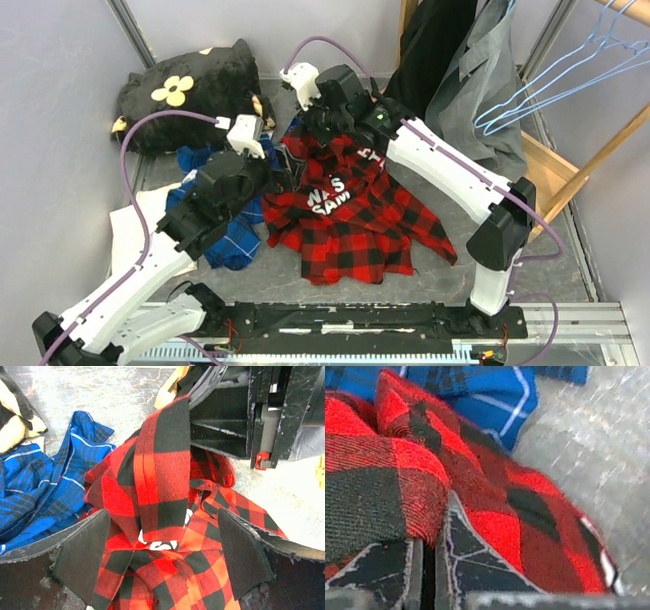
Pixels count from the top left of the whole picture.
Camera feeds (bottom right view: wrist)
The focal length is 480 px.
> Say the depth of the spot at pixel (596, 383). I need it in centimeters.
The depth is 42.3 cm.
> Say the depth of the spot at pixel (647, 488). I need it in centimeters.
The depth is 43.0 cm.
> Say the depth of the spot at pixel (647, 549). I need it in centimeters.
The depth is 43.0 cm.
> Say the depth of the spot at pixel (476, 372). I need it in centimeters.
The depth is 34.9 cm.
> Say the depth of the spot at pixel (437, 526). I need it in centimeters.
The depth is 11.1 cm.
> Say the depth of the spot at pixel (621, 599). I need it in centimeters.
The depth is 3.6 cm.
